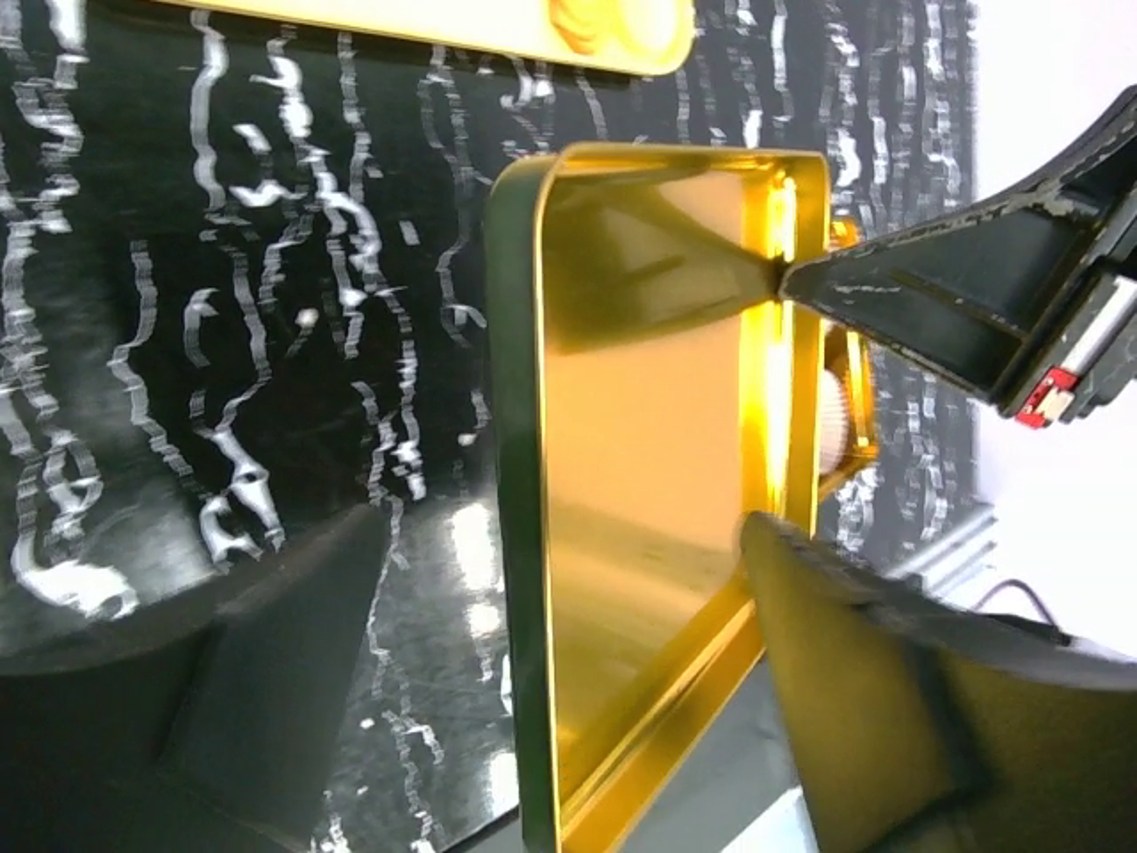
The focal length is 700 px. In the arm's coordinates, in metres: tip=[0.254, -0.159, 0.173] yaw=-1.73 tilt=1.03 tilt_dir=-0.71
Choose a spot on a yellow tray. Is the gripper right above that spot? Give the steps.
Yellow tray: at (629, 36)
Spot straight below the gripper: (291, 463)
Gap right in the image ≈ 0.171 m
Gap up in the image ≈ 0.218 m
Image right, in the arm's axes = (cos(yaw), sin(yaw)) = (cos(-1.73), sin(-1.73)) = (-0.159, -0.987)
Image up, in the arm's axes = (-sin(yaw), cos(yaw)) = (0.987, -0.159)
Move = gap right · image right + gap up · image up = 0.171 · (-0.159, -0.987) + 0.218 · (0.987, -0.159) = (0.188, -0.203) m
New position = tip + move = (0.254, -0.159) + (0.188, -0.203) = (0.442, -0.362) m
Length of the move = √(0.188² + (-0.203)²) = 0.277 m
Lined up (within 0.02 m)? 0.277 ≥ 0.02, so no
